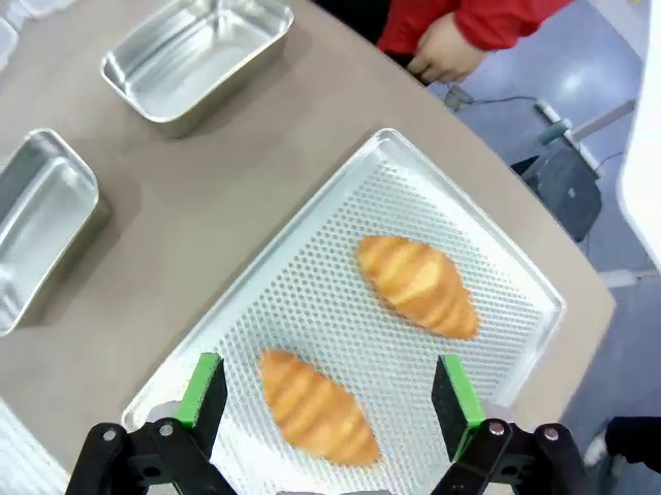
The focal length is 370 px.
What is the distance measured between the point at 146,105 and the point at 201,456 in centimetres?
37.5

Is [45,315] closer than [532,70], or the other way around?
[45,315]

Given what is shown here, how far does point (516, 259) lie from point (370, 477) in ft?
0.941

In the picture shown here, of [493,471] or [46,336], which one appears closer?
[493,471]

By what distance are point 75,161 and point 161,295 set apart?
153mm

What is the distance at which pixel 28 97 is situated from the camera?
1.052 ft

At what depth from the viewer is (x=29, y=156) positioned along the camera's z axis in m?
0.281

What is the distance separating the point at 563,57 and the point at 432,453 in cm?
230.6

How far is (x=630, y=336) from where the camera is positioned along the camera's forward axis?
4.830 ft

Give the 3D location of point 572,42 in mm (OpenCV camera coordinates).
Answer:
(1533, -1350, 1745)

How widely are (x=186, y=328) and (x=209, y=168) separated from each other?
0.156 m

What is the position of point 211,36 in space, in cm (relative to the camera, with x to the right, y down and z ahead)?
(-13.9, -25.3, 36.7)

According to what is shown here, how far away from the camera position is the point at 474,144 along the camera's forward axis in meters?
0.407

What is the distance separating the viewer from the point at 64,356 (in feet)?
0.979

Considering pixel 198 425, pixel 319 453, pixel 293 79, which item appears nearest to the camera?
pixel 198 425

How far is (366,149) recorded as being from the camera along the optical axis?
14.61 inches

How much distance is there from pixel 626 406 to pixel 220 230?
2.136 metres

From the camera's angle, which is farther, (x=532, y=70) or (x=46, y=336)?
(x=532, y=70)

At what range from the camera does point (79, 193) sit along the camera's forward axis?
12.52 inches

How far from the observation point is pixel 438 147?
0.397 m

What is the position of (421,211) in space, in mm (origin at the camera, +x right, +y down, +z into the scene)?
(94, -45, 381)

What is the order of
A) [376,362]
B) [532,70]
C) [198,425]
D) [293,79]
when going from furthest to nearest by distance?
[532,70], [293,79], [376,362], [198,425]

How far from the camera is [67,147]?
270mm
